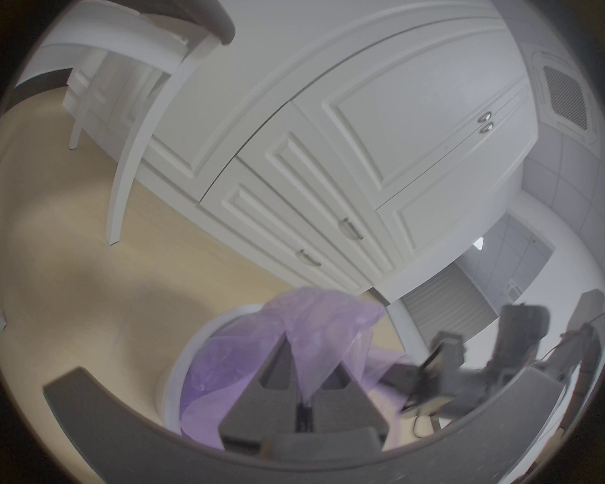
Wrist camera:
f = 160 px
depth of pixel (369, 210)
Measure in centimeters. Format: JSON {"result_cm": 48.8}
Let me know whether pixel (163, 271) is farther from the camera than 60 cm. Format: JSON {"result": false}
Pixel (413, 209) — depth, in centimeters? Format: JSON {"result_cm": 51.3}
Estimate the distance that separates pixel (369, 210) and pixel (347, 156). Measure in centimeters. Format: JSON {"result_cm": 18.4}
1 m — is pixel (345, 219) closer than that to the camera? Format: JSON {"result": true}
